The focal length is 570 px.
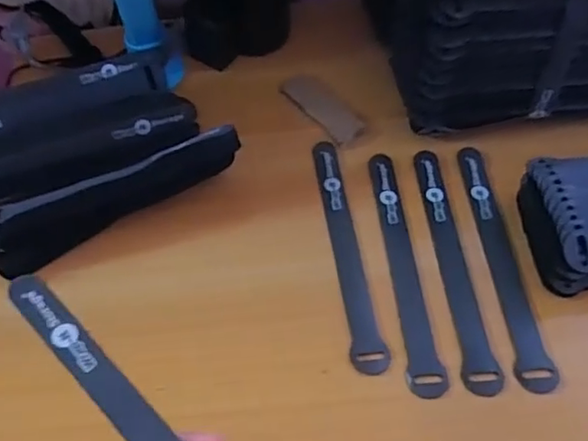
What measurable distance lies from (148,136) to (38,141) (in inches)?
3.71

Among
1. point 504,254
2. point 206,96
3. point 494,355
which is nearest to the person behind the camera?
point 494,355

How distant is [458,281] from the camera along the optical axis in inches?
17.16

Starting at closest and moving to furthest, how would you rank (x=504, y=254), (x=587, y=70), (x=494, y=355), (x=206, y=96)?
1. (x=494, y=355)
2. (x=504, y=254)
3. (x=587, y=70)
4. (x=206, y=96)

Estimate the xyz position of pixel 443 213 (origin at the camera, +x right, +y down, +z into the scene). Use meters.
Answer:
(0.118, -0.004, 0.468)

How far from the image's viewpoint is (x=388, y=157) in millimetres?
503

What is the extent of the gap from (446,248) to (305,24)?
306 millimetres

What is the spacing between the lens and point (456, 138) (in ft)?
1.68

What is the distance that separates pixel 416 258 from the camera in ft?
1.47

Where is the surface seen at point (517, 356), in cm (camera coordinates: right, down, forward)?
(15.2, 9.4, 40.1)

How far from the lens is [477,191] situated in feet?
1.59

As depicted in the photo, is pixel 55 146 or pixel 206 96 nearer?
pixel 55 146

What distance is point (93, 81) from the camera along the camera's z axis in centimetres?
49.2

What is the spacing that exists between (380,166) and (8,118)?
319mm

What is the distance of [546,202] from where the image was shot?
16.09 inches

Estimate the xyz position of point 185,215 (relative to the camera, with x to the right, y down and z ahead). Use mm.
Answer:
(-93, -4, 485)

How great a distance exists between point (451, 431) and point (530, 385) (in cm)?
6.4

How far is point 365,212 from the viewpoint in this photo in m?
0.47

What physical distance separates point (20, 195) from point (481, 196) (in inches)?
14.68

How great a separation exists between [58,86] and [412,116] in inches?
12.16

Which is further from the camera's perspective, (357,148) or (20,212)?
(357,148)

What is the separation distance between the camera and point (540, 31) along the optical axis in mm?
469
